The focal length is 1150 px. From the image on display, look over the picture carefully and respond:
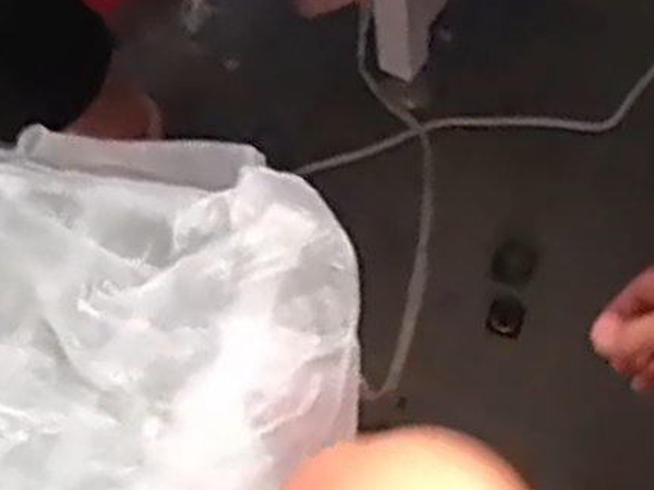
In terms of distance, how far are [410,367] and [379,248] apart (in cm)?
12.2

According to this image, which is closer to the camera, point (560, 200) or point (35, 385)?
point (35, 385)

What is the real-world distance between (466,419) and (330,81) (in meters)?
0.40

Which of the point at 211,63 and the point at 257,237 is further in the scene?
the point at 211,63

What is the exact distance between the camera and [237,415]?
59.1 cm

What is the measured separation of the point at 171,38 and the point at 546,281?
18.87 inches

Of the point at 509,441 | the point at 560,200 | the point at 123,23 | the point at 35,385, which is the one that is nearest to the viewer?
the point at 35,385

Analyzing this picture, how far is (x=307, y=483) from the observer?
1.508ft

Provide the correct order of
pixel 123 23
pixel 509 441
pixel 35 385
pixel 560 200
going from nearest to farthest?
pixel 35 385, pixel 509 441, pixel 560 200, pixel 123 23

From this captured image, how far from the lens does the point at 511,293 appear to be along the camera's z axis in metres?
1.10

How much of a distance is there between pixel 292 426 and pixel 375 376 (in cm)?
50.1

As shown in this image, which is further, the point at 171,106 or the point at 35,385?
the point at 171,106

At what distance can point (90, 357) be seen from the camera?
0.59 metres

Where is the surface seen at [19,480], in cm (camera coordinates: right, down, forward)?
(-14.5, 11.2, 56.4)

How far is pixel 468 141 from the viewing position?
116.5cm

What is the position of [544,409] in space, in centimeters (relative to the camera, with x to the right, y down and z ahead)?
(19.6, 14.9, 102.0)

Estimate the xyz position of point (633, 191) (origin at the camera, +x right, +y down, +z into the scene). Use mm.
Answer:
(299, -53, 1097)

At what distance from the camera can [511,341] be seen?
1.07m

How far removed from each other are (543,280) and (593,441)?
0.568 feet

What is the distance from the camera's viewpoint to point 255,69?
1221 millimetres

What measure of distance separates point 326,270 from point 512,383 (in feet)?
1.57

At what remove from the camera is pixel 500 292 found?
43.36 inches

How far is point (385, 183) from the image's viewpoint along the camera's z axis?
3.709ft
